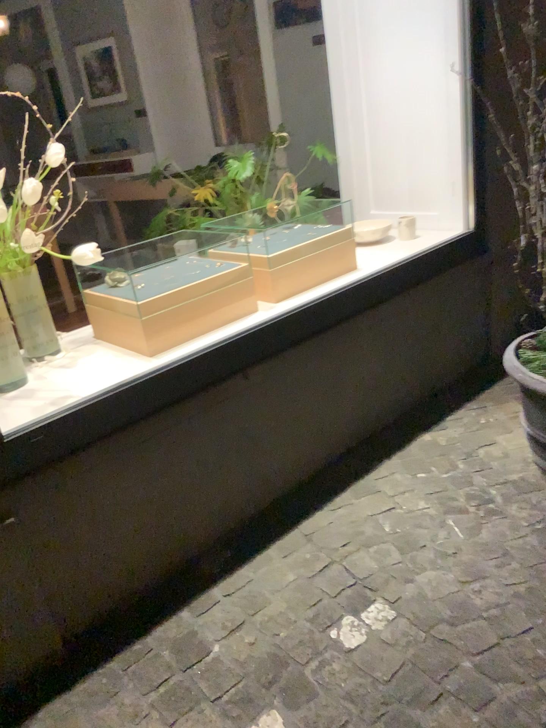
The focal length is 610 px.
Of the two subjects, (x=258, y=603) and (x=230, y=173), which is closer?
(x=258, y=603)

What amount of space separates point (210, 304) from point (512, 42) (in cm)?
193

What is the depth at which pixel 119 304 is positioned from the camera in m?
1.95

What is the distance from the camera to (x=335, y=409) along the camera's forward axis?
234 centimetres

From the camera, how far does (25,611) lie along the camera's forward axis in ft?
5.16

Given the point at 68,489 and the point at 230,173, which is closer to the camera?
the point at 68,489

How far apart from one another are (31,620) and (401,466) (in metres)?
1.36

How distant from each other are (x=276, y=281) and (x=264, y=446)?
2.01 ft

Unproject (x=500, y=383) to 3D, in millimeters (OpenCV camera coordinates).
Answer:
(1065, 130, 2822)

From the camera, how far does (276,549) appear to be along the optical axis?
1.97m

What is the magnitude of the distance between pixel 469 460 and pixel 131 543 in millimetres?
1277

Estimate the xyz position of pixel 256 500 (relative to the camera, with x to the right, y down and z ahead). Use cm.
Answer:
(-6, 51, 214)

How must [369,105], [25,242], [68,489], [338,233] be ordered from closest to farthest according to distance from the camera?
1. [68,489]
2. [25,242]
3. [338,233]
4. [369,105]

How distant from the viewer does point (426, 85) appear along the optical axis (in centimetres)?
272

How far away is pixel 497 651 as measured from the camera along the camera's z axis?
61.6 inches

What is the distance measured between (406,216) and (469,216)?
355mm

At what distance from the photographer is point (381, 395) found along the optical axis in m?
2.53

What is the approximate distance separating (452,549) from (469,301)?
1.33 metres

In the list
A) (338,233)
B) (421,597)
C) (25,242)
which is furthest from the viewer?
(338,233)

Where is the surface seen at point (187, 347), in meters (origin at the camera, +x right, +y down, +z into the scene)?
(-0.28, -0.03, 2.00)

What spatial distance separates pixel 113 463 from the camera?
1.71m

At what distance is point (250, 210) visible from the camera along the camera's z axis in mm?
3143

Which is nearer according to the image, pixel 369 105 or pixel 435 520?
pixel 435 520
